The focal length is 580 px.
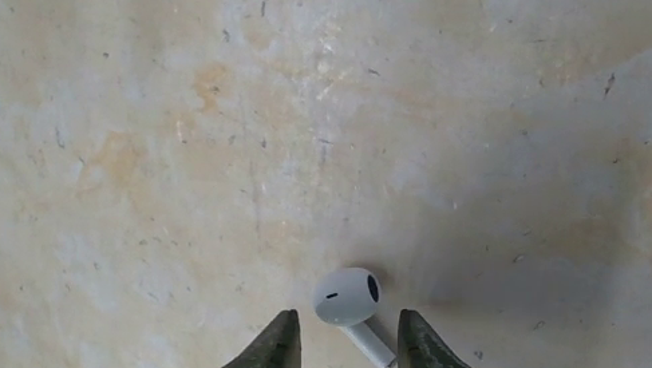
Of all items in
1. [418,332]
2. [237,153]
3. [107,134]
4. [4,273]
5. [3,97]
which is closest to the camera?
[418,332]

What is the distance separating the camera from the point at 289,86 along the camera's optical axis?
0.157 m

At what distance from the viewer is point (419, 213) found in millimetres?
146

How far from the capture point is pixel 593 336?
0.129m

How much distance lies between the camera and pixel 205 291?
0.625 ft

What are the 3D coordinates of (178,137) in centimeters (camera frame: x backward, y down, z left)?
(-18.1, -1.4, 4.4)

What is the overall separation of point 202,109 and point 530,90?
9.4 cm

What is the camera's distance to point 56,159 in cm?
21.3

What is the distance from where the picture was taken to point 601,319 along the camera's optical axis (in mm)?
127

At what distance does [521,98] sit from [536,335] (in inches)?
2.25

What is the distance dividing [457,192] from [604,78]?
4.1cm

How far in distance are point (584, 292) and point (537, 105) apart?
44 millimetres

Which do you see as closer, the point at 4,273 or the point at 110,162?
the point at 110,162

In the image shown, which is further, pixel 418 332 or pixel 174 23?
pixel 174 23

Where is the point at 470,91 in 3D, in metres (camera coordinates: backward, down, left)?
(-0.133, -0.021, -0.033)

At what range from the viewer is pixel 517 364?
0.140 metres

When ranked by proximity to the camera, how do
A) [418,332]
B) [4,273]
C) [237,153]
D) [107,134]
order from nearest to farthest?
[418,332], [237,153], [107,134], [4,273]

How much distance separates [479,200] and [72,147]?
0.143m

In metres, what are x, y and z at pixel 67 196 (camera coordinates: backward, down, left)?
(-0.215, 0.005, 0.093)

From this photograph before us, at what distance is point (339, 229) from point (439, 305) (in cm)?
3.4

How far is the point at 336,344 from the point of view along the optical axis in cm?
16.8

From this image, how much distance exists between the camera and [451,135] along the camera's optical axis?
137mm
